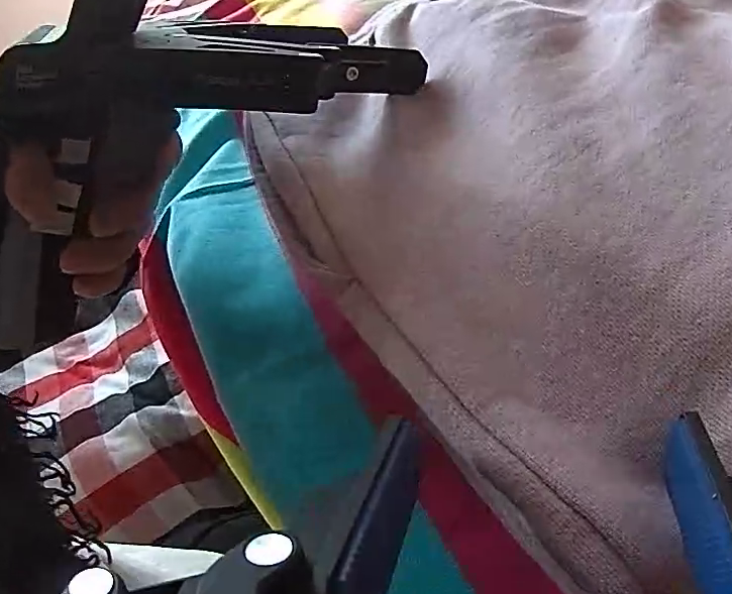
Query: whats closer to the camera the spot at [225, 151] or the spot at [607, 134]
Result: The spot at [607, 134].
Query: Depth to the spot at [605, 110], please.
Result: 17.7 centimeters.
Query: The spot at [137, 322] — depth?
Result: 60.2 centimeters.
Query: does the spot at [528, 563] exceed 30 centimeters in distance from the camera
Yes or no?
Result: No.
